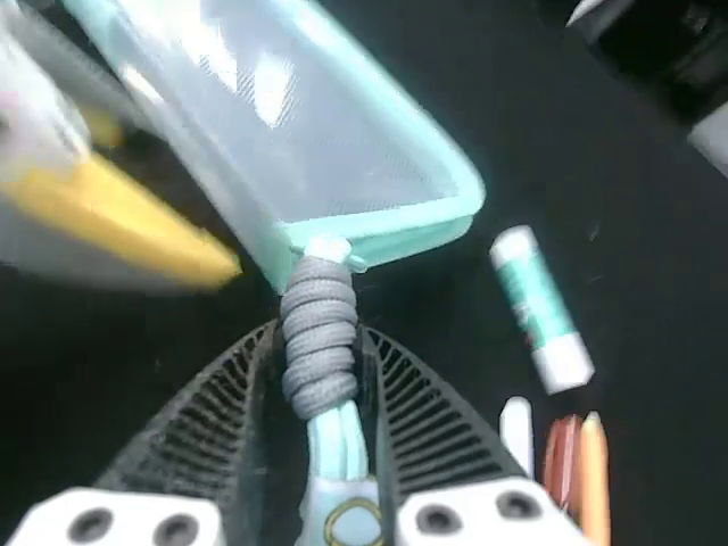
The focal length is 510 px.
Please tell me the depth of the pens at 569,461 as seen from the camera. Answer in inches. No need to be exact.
9 inches

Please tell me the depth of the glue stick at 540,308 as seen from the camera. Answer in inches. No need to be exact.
10 inches

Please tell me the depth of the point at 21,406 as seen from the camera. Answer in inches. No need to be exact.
7 inches

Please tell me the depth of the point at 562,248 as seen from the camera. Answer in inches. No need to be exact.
11 inches

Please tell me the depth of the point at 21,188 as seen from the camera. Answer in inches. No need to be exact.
4 inches

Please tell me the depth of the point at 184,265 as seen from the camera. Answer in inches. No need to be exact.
5 inches

